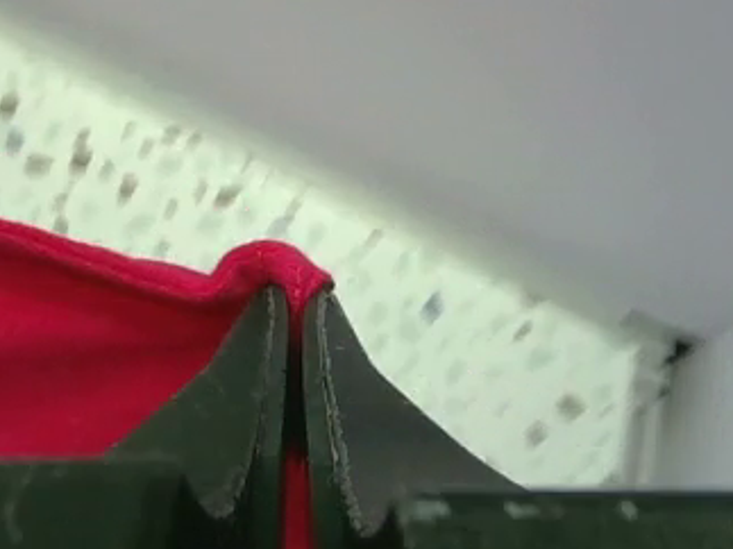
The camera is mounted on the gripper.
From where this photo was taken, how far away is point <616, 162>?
~63.0 centimetres

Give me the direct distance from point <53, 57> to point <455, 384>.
~39.8 centimetres

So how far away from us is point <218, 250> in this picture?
~64.6 centimetres

